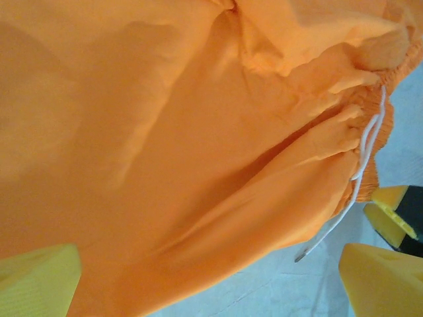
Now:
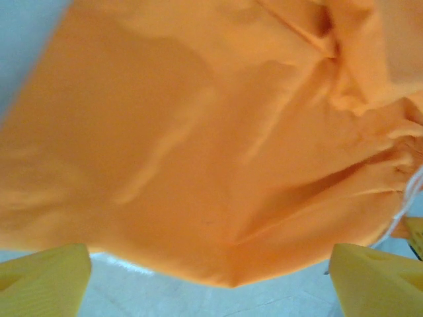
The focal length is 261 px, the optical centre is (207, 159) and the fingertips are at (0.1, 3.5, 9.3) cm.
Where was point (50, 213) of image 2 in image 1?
out of view
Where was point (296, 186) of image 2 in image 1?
[225, 174]
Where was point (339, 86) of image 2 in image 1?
[246, 42]
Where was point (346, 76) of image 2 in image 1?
[249, 29]
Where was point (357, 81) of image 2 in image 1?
[263, 33]
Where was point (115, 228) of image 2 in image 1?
out of view
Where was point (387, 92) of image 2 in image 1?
[304, 39]
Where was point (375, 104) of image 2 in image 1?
[296, 56]
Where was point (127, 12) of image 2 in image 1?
out of view
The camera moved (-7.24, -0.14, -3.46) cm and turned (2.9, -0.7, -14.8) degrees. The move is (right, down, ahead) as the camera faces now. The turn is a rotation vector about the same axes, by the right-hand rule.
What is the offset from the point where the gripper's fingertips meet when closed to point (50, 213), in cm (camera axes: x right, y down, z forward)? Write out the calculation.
Same point in image 1: out of view, so can't triangulate
Depth ~ 15.1 cm
Right of the camera = (x - centre x) * depth / focal length = (50 - 207) * 15.1 / 261 = -9.1 cm
Down from the camera = (y - centre y) * depth / focal length = (213 - 159) * 15.1 / 261 = 3.1 cm
Offset = (right, down, depth) - fingertips = (-9.1, 3.1, 15.1) - (0.1, 3.5, 9.3) = (-9.2, -0.4, 5.8) cm
Between the fingers? no
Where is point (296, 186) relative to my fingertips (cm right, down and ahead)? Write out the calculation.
Same point in image 1: (225, 174)
Lens distortion: small
Corrected for the turn = (225, 174) rotated by (-2.9, 0.7, 14.8) degrees = (222, 192)
Parallax in x = 222 - 296 = -74 px
Pixels from centre = 222 - 207 = 15 px
Depth = (focal length * move right - pixels from centre * move ahead) / parallax = (261 * (-7.24) - 15 * (-3.46)) / (-74) = (-1889.64 - (-51.9)) / (-74) = -1837.74 / (-74) = 24.8 cm
Right of the camera = (x - centre x) * depth / focal length = (296 - 207) * 24.8 / 261 = 8.5 cm
Down from the camera = (y - centre y) * depth / focal length = (186 - 159) * 24.8 / 261 = 2.6 cm
Offset = (right, down, depth) - fingertips = (8.5, 2.6, 24.8) - (0.1, 3.5, 9.3) = (8.4, -0.9, 15.5) cm
Between the fingers? no
